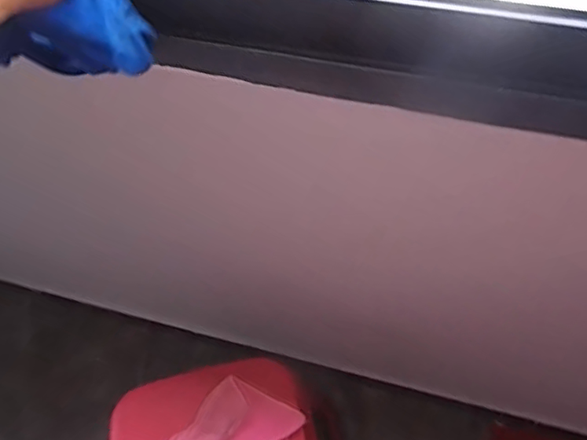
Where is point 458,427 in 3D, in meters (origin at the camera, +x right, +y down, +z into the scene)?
(0.389, 0.488, 1.258)

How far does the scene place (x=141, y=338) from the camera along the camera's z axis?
147.0 cm

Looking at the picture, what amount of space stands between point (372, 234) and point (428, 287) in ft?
0.750

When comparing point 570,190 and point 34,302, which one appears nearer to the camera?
point 570,190

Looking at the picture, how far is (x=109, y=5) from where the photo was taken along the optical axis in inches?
18.70

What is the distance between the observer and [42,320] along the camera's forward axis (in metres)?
1.700

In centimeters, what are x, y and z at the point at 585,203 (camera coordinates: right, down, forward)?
(79.6, -4.7, 146.6)

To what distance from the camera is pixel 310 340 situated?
1772mm

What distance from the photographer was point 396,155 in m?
1.559

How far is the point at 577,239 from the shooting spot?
1.490m

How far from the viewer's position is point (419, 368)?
1.683 meters

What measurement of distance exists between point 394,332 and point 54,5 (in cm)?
145.3

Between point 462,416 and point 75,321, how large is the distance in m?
1.006

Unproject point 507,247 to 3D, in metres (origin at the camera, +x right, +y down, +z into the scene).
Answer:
(0.608, 0.077, 1.542)

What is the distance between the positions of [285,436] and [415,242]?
0.912m

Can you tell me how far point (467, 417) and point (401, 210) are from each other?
24.19 inches

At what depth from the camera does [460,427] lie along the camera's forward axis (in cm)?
125.3

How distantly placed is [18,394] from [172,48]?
120.3cm

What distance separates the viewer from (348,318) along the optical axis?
5.767 feet

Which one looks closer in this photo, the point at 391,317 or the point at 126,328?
the point at 126,328
